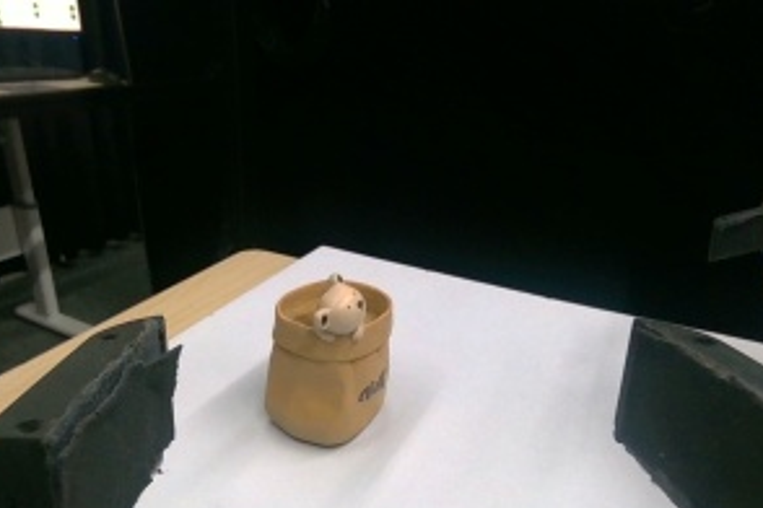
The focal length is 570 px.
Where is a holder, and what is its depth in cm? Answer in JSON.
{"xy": [330, 364], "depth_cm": 32.0}
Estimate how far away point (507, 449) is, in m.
0.349
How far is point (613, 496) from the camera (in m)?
0.318
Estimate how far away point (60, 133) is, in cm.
199.5
